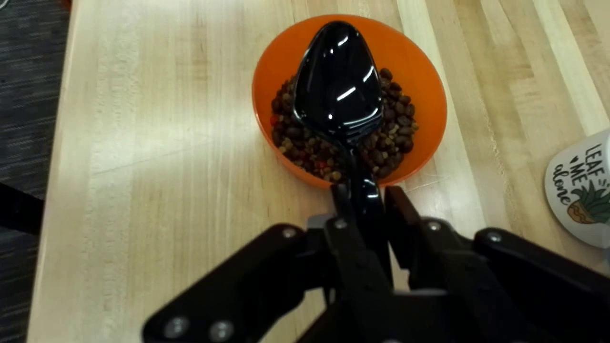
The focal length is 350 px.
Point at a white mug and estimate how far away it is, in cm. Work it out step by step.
Position in the image: (577, 176)
Opposite edges: (577, 143), (577, 237)
Size in pixels = 237 - 143 = 94 px
Physical size ~ 6.5 cm
Depth = focal length * physical size / size in pixels = 350 * 6.5 / 94 = 24.2 cm
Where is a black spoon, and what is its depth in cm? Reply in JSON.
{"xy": [337, 108], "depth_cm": 17.1}
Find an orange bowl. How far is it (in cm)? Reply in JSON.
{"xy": [399, 56], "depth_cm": 23.5}
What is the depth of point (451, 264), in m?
0.097
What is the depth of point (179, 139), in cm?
23.9
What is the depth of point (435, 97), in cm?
22.3
